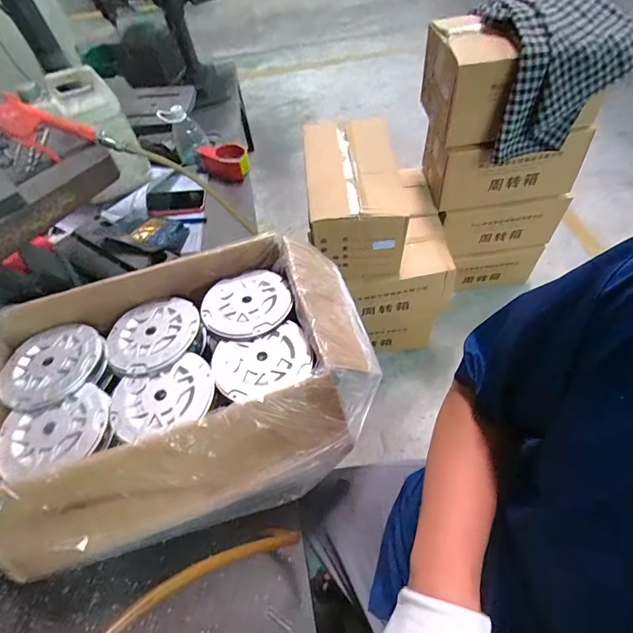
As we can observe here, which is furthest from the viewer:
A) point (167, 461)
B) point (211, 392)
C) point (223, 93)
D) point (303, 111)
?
point (303, 111)

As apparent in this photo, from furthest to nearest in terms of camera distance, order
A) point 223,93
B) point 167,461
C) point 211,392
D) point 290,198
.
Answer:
point 290,198 > point 223,93 > point 211,392 > point 167,461

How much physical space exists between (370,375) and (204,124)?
168.2cm

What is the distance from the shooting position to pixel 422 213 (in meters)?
1.225

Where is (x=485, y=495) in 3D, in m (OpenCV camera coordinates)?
(0.148, 0.156, 0.324)

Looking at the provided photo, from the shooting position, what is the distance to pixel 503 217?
1254 millimetres

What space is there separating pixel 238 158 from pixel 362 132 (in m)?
0.407

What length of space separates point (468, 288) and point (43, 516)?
1.471m

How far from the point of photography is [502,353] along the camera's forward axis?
31.8cm

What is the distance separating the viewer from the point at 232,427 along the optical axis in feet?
1.517

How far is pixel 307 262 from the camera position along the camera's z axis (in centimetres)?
61.0

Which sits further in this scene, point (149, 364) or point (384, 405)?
point (384, 405)

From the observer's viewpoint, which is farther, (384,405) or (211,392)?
(384,405)

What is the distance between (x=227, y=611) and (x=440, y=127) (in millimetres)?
1279

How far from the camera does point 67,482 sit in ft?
1.462

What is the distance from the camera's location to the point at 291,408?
1.549 feet

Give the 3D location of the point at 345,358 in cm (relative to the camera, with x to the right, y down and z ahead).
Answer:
(4.1, 5.8, 52.4)

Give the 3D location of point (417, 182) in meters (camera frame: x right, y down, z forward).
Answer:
(0.349, -0.458, 1.316)

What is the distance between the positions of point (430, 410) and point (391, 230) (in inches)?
27.82

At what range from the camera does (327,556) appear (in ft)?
1.867

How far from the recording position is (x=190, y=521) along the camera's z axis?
48.4 cm

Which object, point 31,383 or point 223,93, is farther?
point 223,93

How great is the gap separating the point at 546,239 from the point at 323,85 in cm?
165.5
